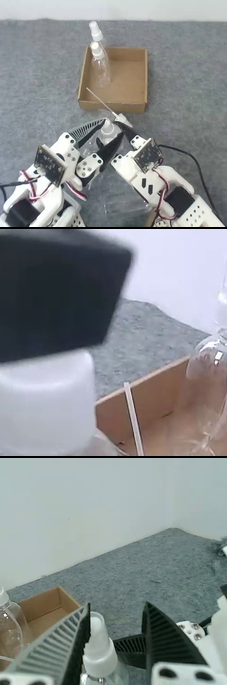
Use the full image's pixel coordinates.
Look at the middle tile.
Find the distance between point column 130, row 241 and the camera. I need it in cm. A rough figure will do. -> Its depth is about 56 cm.
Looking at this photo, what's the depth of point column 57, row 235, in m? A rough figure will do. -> That's 0.08 m.
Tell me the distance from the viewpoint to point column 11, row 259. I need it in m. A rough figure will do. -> Point column 11, row 259 sits about 0.07 m away.
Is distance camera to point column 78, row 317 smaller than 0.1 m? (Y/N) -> Y
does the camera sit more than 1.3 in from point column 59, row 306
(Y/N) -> Y
